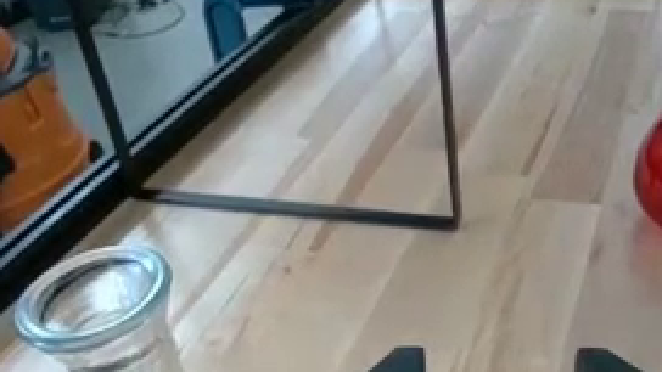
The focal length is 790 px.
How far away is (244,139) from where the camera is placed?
1.766 feet

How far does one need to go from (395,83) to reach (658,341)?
0.31 metres

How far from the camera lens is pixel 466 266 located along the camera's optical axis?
0.38m

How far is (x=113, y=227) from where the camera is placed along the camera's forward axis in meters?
0.47

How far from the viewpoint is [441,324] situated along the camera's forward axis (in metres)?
0.35

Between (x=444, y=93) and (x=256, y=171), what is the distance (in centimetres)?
16.3

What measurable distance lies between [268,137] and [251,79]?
0.10m

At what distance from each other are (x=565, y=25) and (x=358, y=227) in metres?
0.30

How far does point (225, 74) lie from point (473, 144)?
0.685ft

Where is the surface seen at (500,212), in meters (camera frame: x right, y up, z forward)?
(0.091, -0.014, 0.415)

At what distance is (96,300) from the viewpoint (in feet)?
0.63

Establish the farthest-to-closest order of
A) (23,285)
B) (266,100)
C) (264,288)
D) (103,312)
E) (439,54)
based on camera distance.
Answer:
1. (266,100)
2. (23,285)
3. (264,288)
4. (439,54)
5. (103,312)

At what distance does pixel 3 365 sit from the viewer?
0.38m

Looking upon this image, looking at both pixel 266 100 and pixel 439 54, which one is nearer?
pixel 439 54

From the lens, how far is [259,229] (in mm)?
441

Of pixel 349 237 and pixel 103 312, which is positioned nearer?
pixel 103 312

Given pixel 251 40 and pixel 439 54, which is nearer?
pixel 439 54

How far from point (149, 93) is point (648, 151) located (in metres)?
2.64

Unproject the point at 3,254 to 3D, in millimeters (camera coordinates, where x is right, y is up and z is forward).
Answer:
(-169, -37, 436)

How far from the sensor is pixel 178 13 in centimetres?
361.9

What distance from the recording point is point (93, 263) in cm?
20.0

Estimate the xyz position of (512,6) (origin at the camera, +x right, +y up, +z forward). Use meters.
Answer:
(0.157, 0.155, 0.677)

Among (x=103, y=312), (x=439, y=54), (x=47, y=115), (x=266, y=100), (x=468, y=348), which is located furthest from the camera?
(x=47, y=115)
